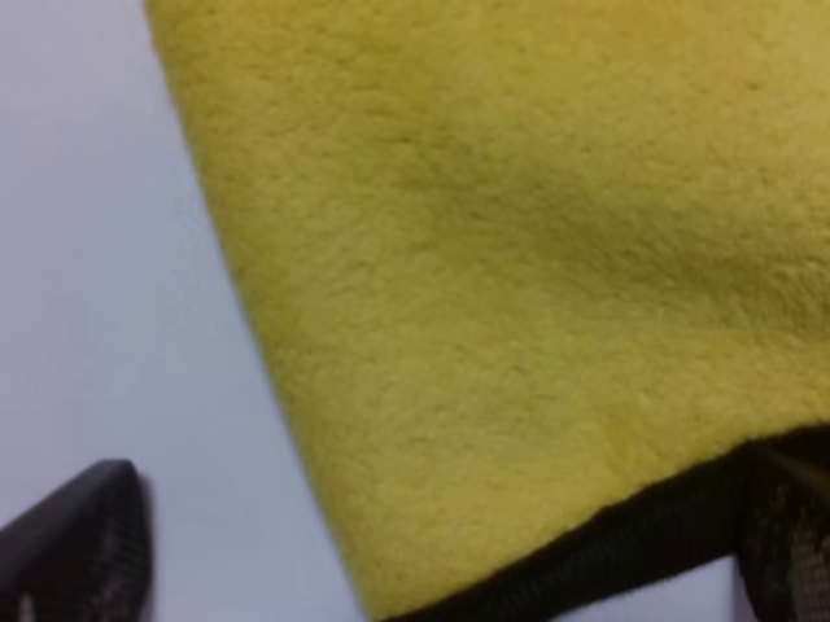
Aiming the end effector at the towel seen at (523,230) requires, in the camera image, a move up.
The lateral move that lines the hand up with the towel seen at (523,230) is 0.5 inches right.
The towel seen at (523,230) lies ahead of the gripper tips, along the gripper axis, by 0.3 inches.
